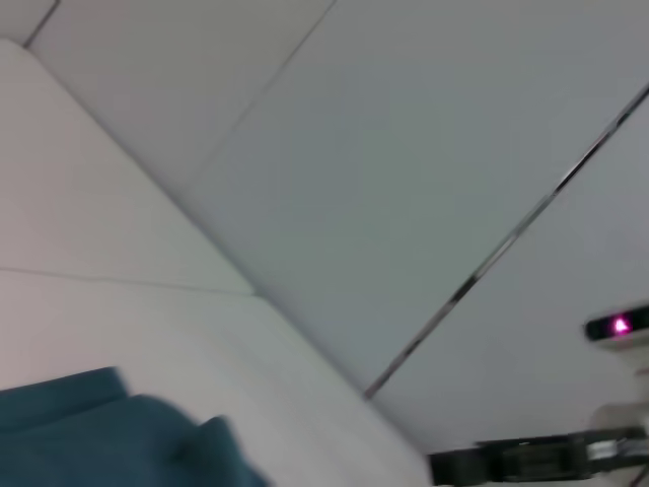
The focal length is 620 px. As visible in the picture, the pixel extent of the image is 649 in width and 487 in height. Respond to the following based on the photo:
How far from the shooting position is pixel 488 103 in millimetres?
730

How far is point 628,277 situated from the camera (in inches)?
25.71

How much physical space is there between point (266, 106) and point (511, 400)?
1.607ft

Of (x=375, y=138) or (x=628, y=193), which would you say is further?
(x=375, y=138)

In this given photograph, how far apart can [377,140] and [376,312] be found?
21.7 cm

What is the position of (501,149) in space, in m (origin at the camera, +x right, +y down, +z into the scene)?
(0.212, -0.114, 0.718)

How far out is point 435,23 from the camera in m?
0.766

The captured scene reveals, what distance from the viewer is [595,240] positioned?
2.190 ft

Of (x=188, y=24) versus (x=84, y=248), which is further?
(x=188, y=24)

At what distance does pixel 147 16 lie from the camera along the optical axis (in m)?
0.932

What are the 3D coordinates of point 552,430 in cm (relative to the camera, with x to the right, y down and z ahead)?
(25.4, 19.8, 67.6)

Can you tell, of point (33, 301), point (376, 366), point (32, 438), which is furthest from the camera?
point (376, 366)

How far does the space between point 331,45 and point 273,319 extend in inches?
14.46

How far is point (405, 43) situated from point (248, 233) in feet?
1.048

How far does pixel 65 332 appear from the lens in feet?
1.390

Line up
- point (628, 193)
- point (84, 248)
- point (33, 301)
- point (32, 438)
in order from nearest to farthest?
1. point (32, 438)
2. point (33, 301)
3. point (84, 248)
4. point (628, 193)

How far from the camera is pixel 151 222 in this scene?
0.743 meters

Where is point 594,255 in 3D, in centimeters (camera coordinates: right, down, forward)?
(29.6, 0.8, 66.7)

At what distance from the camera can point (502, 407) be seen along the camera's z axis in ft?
2.290

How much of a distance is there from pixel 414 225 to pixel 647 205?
0.248 meters

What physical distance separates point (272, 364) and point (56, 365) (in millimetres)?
279

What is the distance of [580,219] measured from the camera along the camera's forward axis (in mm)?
675

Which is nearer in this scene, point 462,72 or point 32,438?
point 32,438
